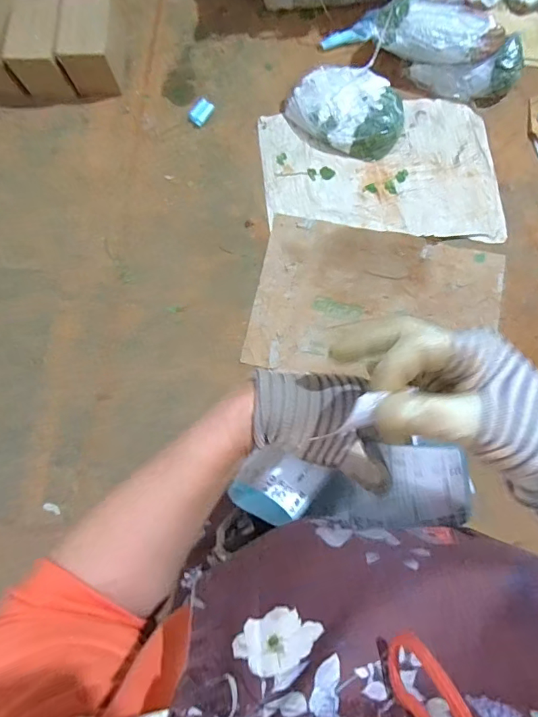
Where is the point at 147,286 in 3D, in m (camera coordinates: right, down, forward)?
(-0.375, -0.228, 1.413)

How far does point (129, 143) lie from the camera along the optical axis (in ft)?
4.839

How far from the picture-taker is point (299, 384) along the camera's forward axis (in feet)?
1.053

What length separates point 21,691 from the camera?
0.786ft

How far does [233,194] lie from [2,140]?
82.2cm

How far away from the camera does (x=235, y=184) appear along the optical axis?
142.7cm

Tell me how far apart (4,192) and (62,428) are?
81.7 cm

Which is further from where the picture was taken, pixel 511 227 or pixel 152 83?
pixel 152 83

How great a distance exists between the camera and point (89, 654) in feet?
0.874

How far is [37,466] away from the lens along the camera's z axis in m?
1.348

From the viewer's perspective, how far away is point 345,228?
1382 mm

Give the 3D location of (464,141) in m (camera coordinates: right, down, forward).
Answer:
(0.627, -0.696, 1.385)

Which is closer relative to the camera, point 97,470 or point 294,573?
point 294,573

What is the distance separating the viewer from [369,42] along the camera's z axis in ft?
4.388

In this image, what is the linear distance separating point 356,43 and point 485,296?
95.5 centimetres

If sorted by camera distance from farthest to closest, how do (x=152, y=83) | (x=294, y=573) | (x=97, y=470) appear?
(x=152, y=83) > (x=97, y=470) > (x=294, y=573)

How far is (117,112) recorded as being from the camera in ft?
4.876

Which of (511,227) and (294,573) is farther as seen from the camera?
(511,227)

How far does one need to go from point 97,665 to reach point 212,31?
1792 millimetres

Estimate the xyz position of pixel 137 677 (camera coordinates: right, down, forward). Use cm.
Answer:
(-6.4, 15.5, 23.7)

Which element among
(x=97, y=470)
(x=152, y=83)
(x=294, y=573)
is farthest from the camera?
(x=152, y=83)

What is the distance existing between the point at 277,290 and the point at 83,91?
3.073 ft

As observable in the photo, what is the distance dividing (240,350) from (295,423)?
3.462ft
